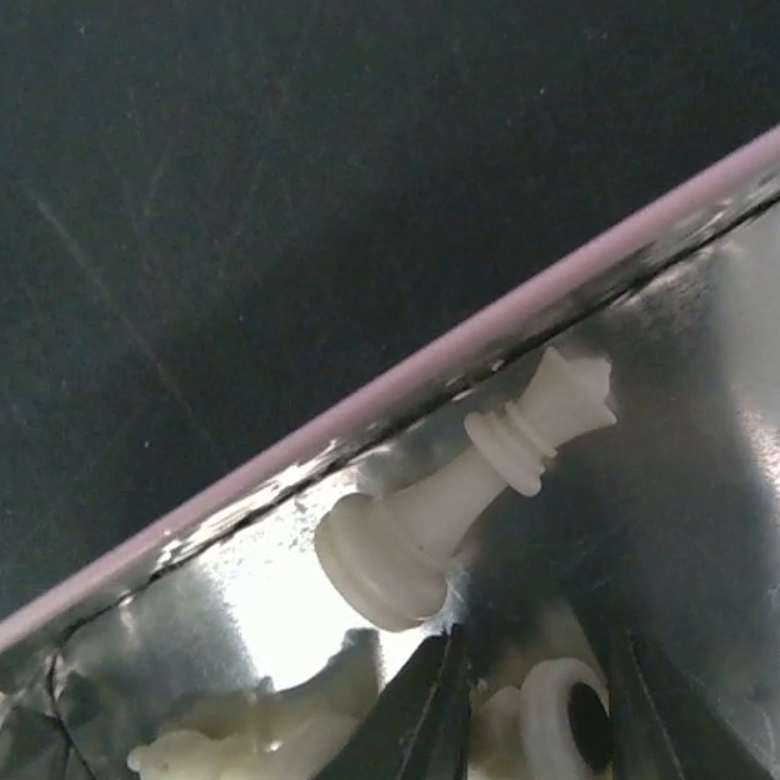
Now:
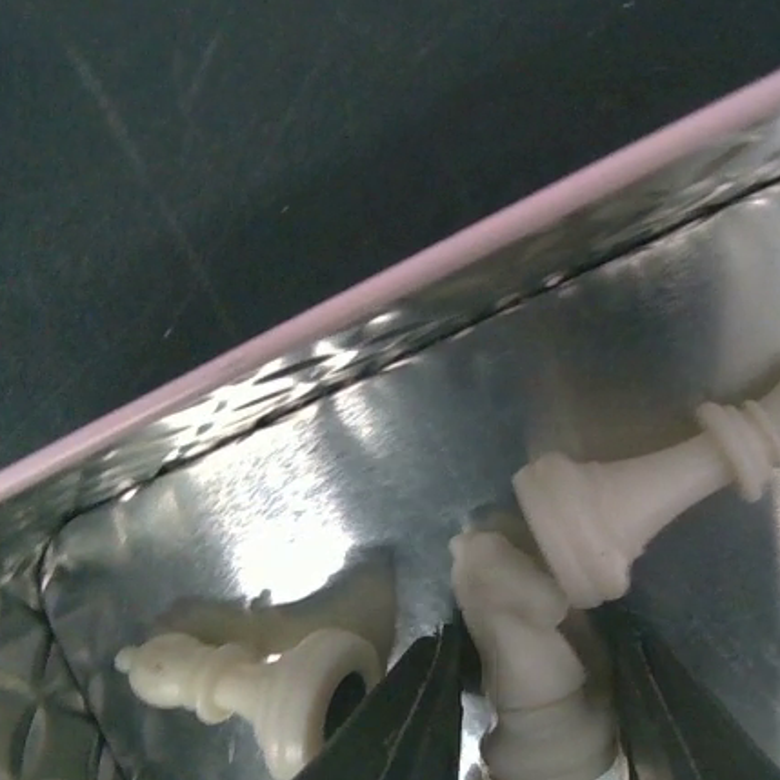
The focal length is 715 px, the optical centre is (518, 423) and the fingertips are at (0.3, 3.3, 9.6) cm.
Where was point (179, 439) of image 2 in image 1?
[168, 547]
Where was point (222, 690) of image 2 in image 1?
out of view
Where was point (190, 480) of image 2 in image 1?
[181, 583]
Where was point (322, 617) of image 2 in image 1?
[320, 700]
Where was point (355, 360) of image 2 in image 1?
[323, 461]
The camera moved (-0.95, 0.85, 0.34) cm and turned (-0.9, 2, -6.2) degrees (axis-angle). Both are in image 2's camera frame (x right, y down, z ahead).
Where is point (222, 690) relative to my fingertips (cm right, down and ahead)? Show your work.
Same point in image 1: out of view, so can't triangulate
Depth by eye ≈ 9.4 cm
Right of the camera = (x - centre x) × depth / focal length = (222 - 518) × 9.4 / 715 = -3.9 cm
Down from the camera = (y - centre y) × depth / focal length = (690 - 423) × 9.4 / 715 = 3.5 cm
Offset = (right, down, depth) - fingertips = (-3.9, 3.5, 9.4) - (0.3, 3.3, 9.6) = (-4.2, 0.2, -0.2) cm
Between the fingers? maybe
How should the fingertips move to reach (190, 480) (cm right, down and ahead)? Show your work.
Same point in image 1: (181, 583)
Lens distortion: small
Corrected for the turn = (181, 583) rotated by (0.9, -2, 6.2) degrees = (136, 535)
Shift in y = 535 - 480 = 55 px
Pixels from centre = 535 - 423 = 112 px
Depth = (focal length × move down - pixels from centre × move ahead) / shift = (715 × 0.85 - 112 × 0.34) / 55 = (607.75 - 38.08) / 55 = 569.67 / 55 = 10.4 cm
Right of the camera = (x - centre x) × depth / focal length = (190 - 518) × 10.4 / 715 = -4.8 cm
Down from the camera = (y - centre y) × depth / focal length = (480 - 423) × 10.4 / 715 = 0.8 cm
Offset = (right, down, depth) - fingertips = (-4.8, 0.8, 10.4) - (0.3, 3.3, 9.6) = (-5.1, -2.5, 0.8) cm
Between the fingers? no
